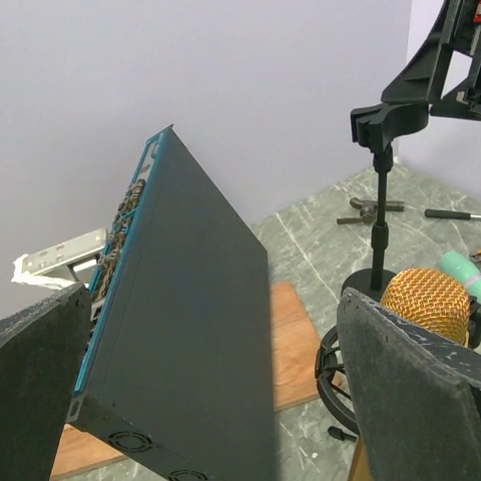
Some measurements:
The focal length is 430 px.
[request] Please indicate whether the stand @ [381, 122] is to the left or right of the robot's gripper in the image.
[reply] Right.
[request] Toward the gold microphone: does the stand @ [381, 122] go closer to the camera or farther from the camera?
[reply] Closer.
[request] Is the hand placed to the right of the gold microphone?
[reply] Nope.
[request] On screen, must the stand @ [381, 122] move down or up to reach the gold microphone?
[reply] Down.
